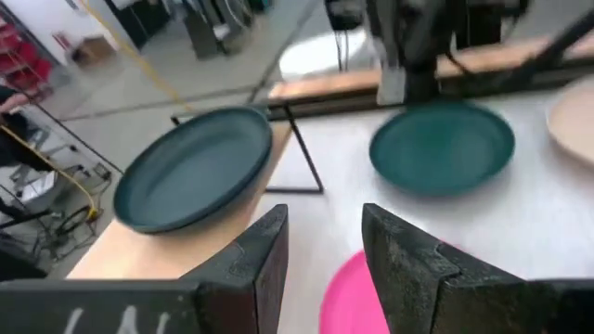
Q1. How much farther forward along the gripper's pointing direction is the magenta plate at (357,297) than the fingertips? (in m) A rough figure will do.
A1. 0.19

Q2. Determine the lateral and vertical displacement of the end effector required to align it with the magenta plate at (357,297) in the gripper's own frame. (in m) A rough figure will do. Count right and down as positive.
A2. +0.06, +0.21

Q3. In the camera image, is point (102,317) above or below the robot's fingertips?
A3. below

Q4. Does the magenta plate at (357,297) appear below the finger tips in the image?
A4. yes

